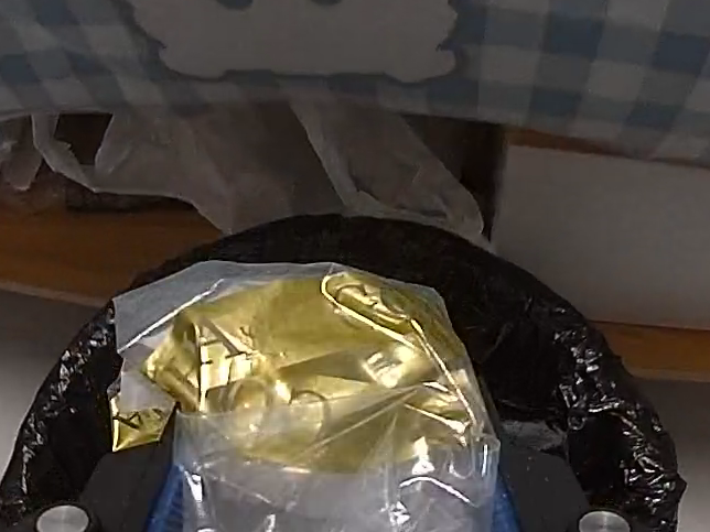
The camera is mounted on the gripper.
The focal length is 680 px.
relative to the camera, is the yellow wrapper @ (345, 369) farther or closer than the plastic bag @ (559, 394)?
closer
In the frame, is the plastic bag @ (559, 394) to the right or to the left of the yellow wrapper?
right
